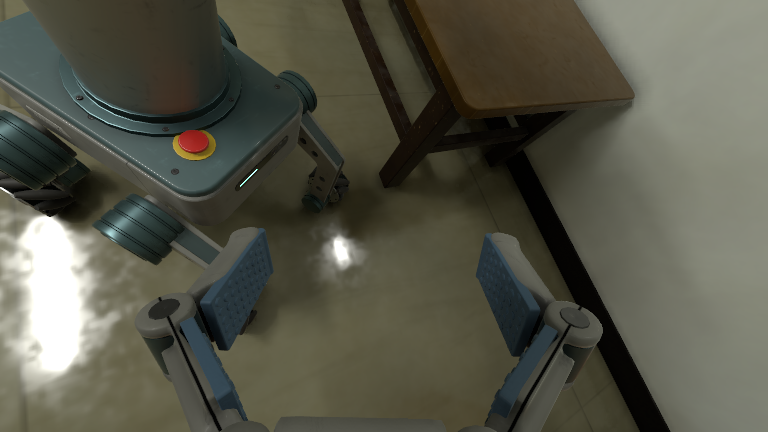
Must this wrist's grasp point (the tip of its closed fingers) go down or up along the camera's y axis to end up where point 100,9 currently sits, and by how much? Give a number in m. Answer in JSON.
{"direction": "up", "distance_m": 0.185}

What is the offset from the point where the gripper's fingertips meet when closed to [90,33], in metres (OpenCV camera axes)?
(-0.253, -0.176, 0.121)

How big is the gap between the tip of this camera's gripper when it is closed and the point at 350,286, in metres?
0.68

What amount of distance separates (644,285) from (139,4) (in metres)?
1.21

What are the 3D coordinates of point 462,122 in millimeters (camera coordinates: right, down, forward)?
(316, -376, 1177)

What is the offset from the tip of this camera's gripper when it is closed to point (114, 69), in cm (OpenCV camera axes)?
(-26.4, -16.2, 15.6)

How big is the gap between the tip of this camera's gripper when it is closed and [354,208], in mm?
742

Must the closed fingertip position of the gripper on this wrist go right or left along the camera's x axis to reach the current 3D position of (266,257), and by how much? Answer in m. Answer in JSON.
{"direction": "left", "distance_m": 0.049}

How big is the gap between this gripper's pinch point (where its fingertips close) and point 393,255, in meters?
0.73

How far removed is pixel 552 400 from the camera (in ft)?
0.24

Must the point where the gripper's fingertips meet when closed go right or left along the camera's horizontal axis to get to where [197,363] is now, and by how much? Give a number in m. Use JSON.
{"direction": "left", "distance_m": 0.043}

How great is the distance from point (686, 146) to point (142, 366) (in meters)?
1.32

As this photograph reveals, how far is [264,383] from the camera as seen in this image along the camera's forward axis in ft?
2.11

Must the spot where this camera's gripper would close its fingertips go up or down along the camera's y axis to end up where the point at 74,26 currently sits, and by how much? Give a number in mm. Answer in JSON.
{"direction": "up", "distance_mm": 179}

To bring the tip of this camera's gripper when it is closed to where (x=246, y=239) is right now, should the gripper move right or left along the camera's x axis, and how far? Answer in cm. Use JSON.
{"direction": "left", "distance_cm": 5.2}

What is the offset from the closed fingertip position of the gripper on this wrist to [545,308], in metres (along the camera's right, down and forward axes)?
(0.057, 0.014, -0.040)

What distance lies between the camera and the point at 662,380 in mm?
871

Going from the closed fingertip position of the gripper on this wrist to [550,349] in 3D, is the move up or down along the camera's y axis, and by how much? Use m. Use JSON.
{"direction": "down", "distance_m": 0.020}

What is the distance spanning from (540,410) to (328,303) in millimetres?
724

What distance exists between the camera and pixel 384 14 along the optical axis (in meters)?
1.24
